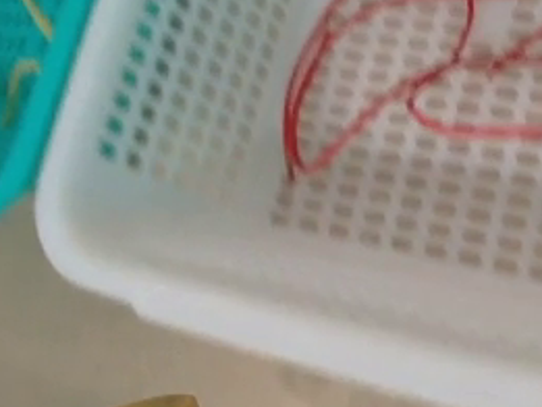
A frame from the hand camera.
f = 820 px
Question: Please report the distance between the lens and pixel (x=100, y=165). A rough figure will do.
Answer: Pixel (x=100, y=165) sits about 34 centimeters away.

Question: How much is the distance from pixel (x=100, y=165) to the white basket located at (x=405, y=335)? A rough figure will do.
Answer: Around 15 centimeters, point to point.

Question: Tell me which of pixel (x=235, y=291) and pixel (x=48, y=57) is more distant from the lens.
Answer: Pixel (x=48, y=57) is the more distant one.

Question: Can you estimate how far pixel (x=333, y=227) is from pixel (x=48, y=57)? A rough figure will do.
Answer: It's about 14 centimeters.

